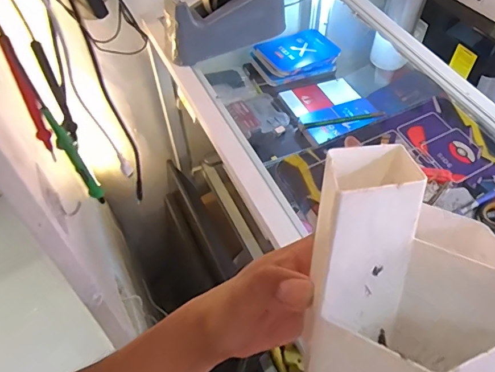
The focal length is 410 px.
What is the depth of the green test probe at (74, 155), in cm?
36.2
